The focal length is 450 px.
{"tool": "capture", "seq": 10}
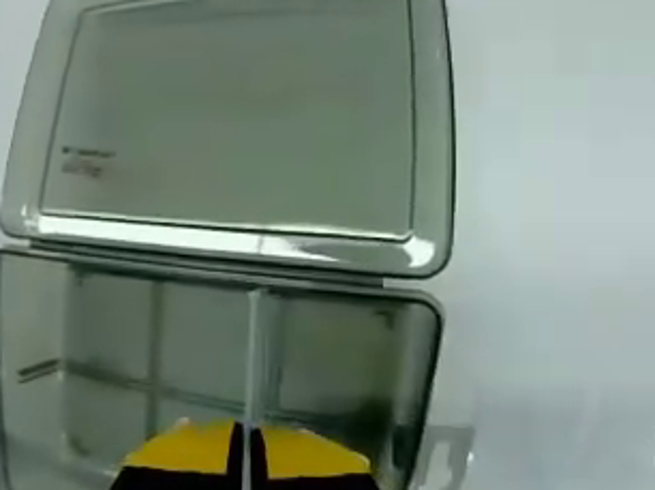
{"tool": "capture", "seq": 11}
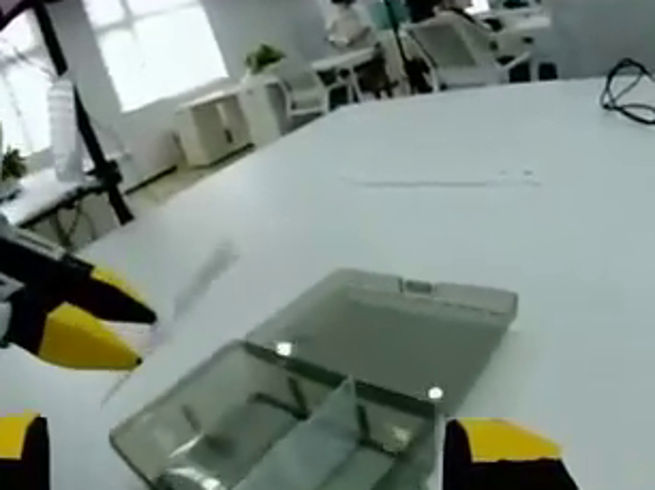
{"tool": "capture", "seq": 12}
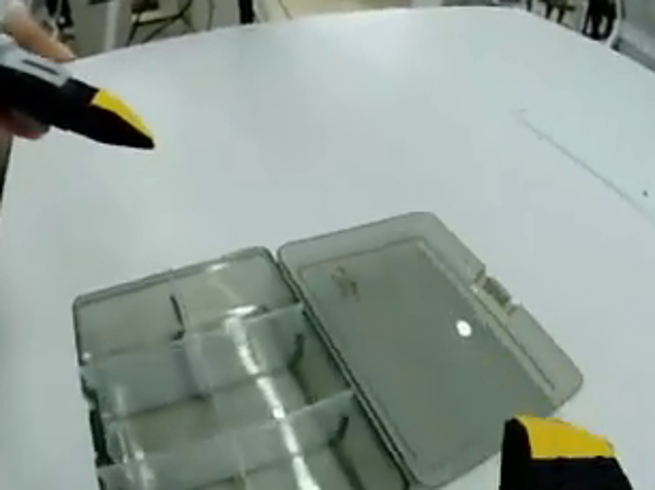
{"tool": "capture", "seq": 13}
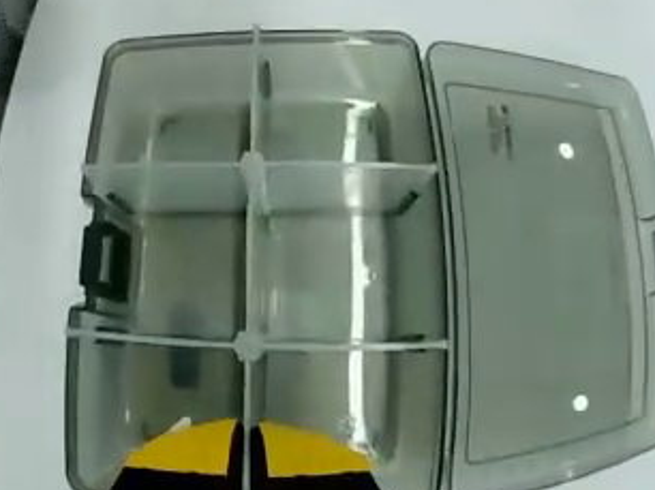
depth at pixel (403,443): 16 cm
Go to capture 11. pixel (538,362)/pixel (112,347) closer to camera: pixel (112,347)
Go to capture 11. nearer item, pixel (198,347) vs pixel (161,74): pixel (198,347)
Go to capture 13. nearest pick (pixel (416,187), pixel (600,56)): pixel (416,187)
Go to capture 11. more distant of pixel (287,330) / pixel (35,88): pixel (35,88)
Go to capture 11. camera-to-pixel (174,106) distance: 510 cm
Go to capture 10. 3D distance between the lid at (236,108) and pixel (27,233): 9 cm
